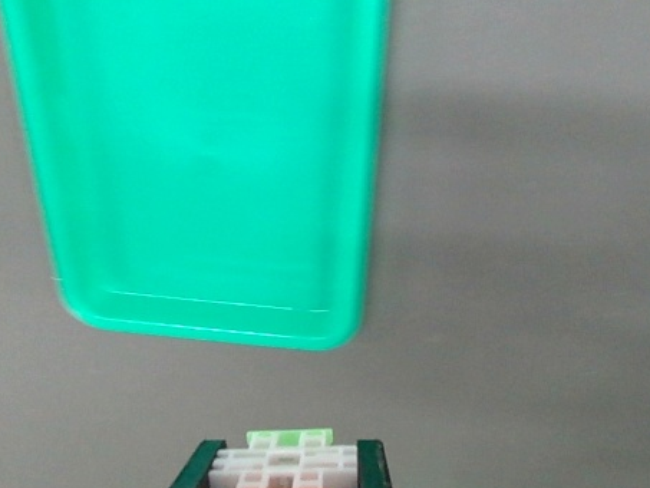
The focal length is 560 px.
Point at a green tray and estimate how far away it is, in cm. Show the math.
Position in the image: (198, 71)
Endpoints: (27, 141), (376, 141)
Size in pixels = 376 - 27 = 349 px
Actual size ~ 26.8 cm
Depth = focal length * actual size / size in pixels = 560 * 26.8 / 349 = 43.0 cm
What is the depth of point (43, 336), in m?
0.56
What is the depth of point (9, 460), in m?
0.65
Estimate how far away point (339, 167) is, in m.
0.44
